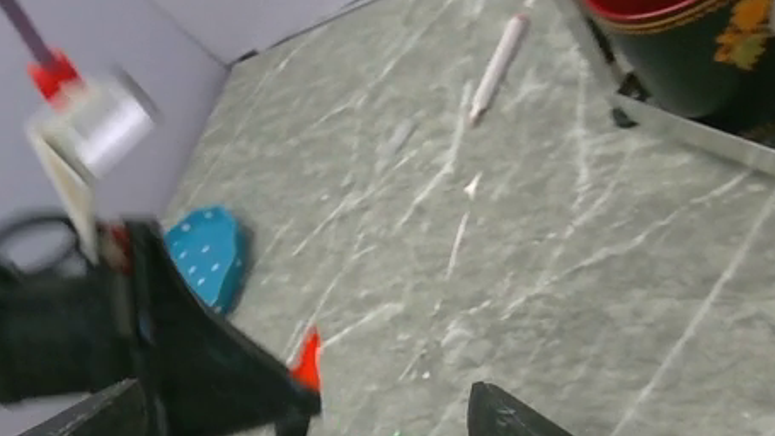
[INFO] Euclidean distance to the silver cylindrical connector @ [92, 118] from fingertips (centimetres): 17.1
